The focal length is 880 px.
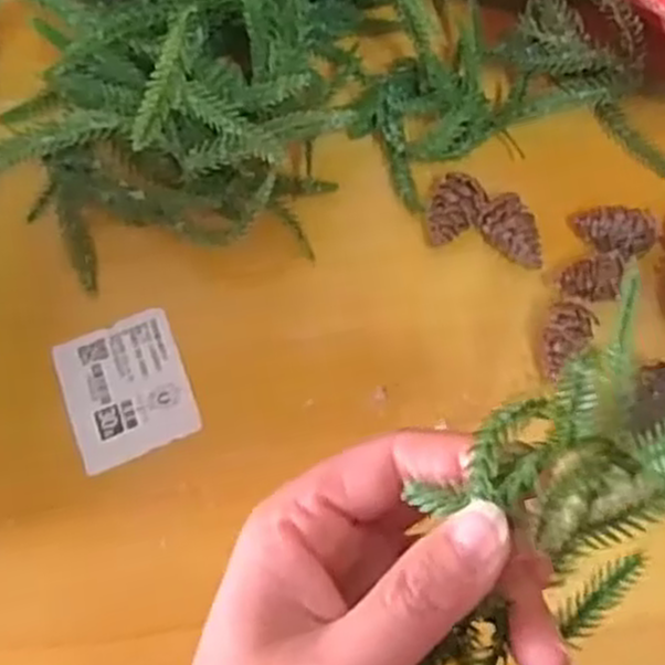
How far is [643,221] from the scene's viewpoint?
365mm

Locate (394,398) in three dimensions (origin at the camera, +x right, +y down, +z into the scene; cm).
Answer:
(2.7, 2.7, 38.1)

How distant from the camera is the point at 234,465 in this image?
0.38 m

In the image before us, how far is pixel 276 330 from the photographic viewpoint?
390 millimetres

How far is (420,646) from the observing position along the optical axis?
0.675 ft

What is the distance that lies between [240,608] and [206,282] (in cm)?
20.0

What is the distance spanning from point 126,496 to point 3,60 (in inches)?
8.79

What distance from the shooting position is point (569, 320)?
360mm

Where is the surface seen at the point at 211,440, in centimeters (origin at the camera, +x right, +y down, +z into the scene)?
(-4.8, 4.3, 38.1)

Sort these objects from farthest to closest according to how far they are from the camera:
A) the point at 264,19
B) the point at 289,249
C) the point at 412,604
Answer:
the point at 289,249, the point at 264,19, the point at 412,604

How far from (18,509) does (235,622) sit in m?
0.19

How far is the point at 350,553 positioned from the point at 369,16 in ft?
0.91

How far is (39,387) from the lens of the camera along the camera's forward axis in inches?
15.58

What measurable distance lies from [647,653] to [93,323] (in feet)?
0.88

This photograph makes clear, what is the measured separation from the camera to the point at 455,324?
38.8 centimetres

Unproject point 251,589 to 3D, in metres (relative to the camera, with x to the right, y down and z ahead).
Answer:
(-0.018, 0.061, 0.226)

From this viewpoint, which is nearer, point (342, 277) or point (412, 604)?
point (412, 604)

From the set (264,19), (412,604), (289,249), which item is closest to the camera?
(412,604)

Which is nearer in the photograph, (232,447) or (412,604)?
(412,604)

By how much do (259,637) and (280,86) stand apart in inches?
8.37

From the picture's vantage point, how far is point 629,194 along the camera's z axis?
1.308 ft

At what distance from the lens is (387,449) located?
0.23 m

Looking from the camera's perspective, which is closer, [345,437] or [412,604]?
[412,604]
